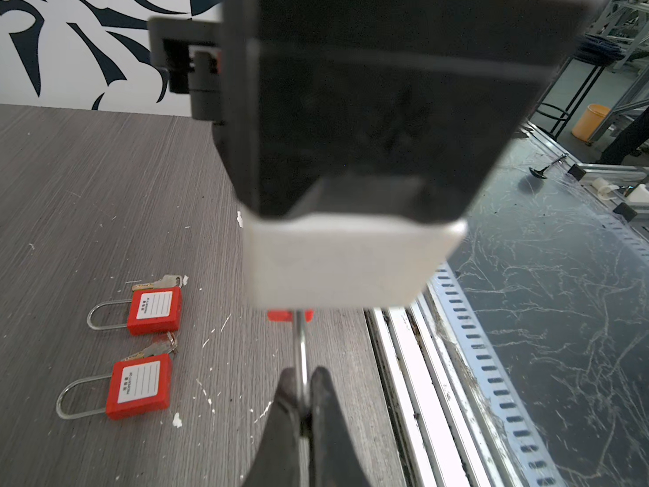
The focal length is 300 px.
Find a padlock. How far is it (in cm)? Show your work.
Position in the image: (155, 304)
Edge pixels: (89, 312), (181, 301)
Size in pixels = √((181 − 89)² + (312 − 301)²) = 93 px
True size ≈ 9.8 cm
Depth = focal length × true size ÷ size in pixels = 300 × 9.8 ÷ 93 = 31.6 cm
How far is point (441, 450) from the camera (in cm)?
26.3
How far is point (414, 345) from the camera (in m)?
0.33
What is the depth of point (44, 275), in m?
0.33
